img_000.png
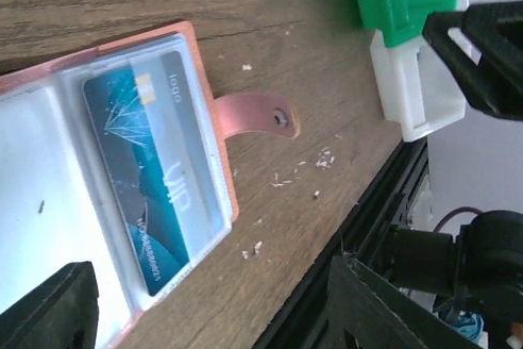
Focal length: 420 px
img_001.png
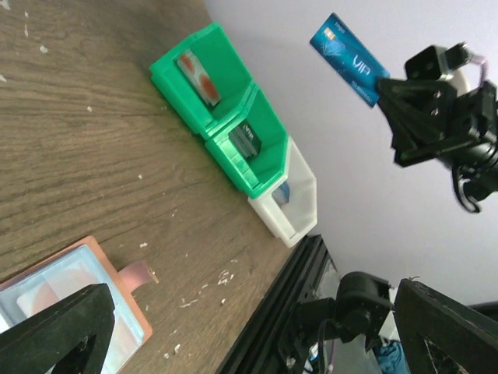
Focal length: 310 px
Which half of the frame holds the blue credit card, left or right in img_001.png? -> right
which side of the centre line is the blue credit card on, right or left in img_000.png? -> left
